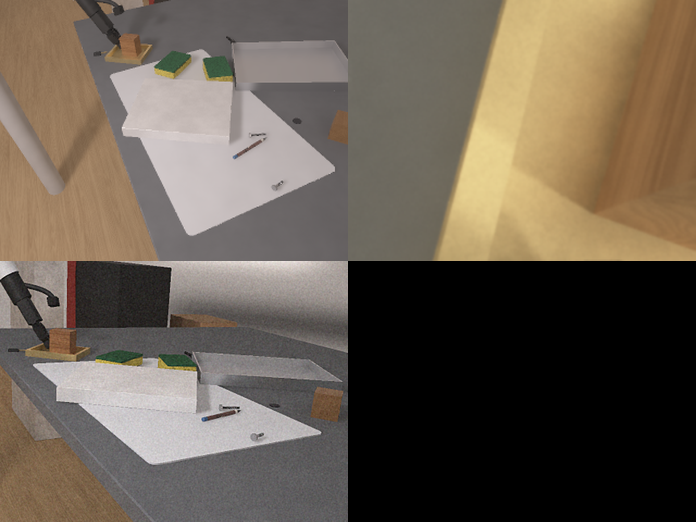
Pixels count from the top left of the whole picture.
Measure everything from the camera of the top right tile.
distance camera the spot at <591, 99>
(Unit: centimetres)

11.9 cm.

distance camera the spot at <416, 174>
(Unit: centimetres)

11.3 cm.

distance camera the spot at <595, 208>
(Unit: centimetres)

11.4 cm.

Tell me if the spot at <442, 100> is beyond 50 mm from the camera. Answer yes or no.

Yes.

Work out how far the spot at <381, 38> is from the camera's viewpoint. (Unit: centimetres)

11.7 cm.

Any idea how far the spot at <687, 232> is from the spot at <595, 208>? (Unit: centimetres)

1.8 cm.

